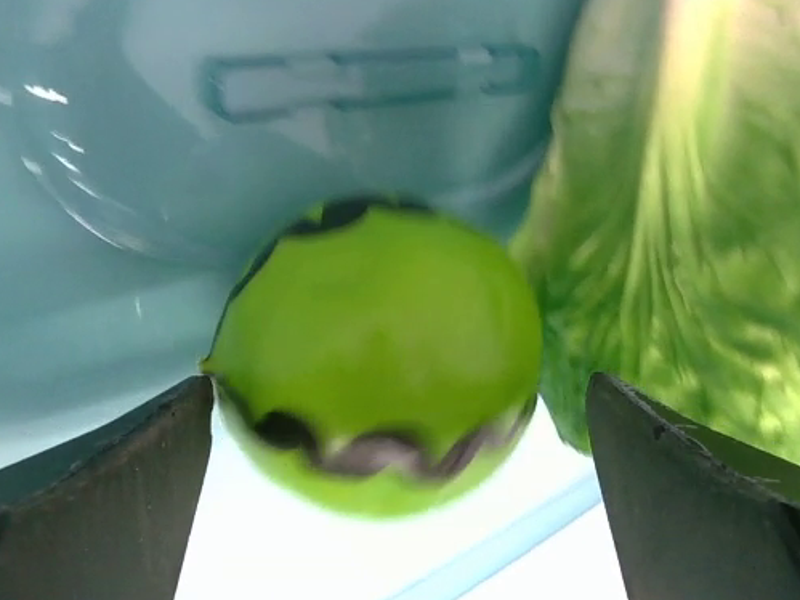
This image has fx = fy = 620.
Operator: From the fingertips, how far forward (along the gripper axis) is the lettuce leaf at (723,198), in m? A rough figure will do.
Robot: 0.04 m
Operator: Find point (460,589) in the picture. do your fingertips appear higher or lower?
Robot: higher
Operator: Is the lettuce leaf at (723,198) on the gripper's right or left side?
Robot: right
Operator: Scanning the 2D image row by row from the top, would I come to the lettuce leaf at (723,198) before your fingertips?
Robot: yes
